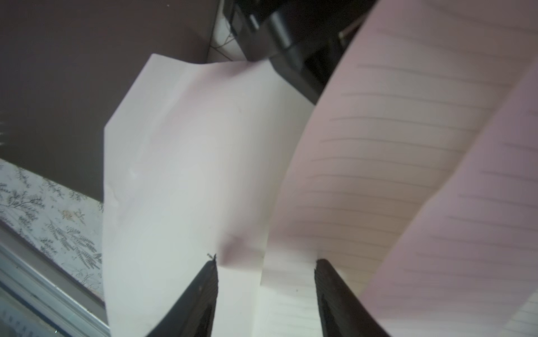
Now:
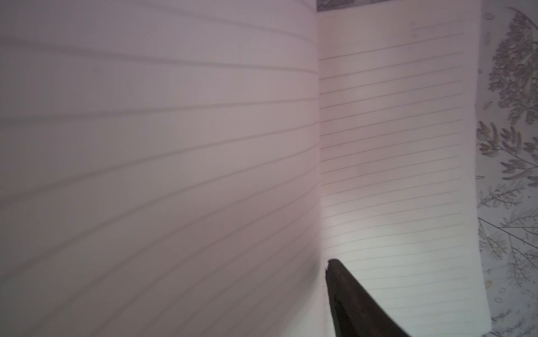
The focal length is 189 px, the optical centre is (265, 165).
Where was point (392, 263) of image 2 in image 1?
out of view
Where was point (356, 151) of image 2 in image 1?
out of view
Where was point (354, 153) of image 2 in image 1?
out of view
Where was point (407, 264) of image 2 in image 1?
out of view
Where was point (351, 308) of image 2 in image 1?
on the gripper
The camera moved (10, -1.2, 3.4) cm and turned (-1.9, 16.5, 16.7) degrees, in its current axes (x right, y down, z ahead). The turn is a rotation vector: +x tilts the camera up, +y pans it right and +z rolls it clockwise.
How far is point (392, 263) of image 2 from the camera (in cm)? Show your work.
In image 1: out of view, so can't triangulate
Depth: about 13.0 cm
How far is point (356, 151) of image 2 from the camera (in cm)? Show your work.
In image 1: out of view, so can't triangulate
Depth: about 12.1 cm
